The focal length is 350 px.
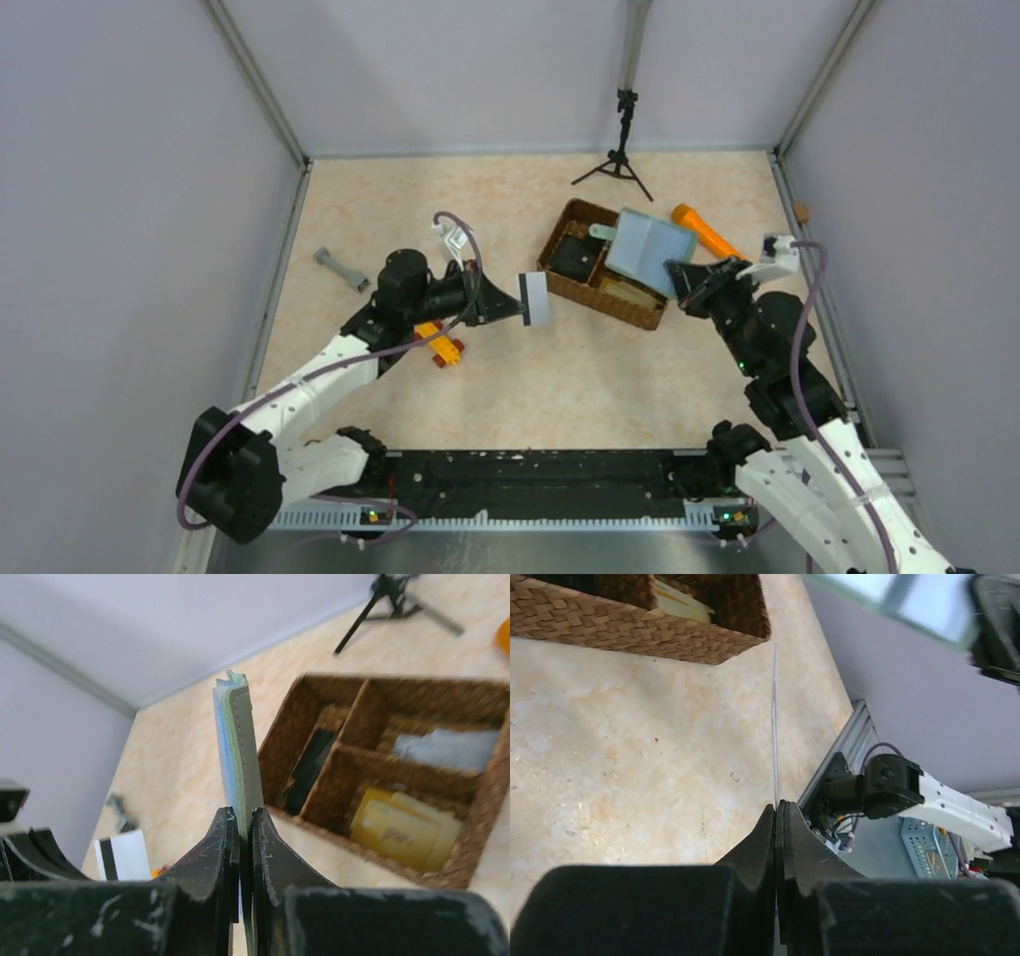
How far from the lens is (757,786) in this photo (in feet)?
1.478

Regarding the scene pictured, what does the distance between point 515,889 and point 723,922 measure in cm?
27.0

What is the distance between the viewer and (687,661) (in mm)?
388

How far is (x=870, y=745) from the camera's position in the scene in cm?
78.0

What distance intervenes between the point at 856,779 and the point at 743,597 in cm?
30.3

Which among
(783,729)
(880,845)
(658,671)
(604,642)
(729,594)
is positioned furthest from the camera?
(880,845)

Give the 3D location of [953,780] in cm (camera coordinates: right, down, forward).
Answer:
(45.1, 3.7, 79.8)

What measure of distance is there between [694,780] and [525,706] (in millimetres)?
162

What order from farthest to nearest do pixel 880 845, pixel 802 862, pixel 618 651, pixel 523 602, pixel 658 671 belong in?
pixel 880 845
pixel 658 671
pixel 618 651
pixel 523 602
pixel 802 862

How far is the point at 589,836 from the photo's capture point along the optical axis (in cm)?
28.0

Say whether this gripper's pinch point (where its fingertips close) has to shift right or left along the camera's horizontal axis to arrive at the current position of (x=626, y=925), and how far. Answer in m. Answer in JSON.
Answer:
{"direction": "left", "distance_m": 0.020}

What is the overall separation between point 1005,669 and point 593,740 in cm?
34.4

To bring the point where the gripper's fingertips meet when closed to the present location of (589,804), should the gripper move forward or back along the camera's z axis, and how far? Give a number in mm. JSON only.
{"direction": "forward", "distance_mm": 134}

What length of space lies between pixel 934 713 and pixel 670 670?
59.4 cm

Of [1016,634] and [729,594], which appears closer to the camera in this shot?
[1016,634]

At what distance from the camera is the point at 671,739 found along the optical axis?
0.356m

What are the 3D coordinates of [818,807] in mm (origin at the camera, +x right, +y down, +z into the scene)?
(83, 67, 537)

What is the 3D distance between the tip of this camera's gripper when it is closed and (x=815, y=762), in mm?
438

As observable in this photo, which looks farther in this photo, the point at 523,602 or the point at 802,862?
the point at 523,602

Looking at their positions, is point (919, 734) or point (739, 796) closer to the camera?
point (739, 796)

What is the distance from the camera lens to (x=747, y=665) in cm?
47.3

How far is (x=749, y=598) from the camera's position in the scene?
393 mm

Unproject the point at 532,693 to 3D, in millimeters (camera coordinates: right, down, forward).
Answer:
(-173, -53, 263)

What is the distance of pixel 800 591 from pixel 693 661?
0.347 m

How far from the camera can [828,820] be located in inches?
21.60

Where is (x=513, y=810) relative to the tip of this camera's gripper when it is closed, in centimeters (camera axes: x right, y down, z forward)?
(-18.0, 1.2, 9.4)

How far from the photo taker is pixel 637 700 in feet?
1.088
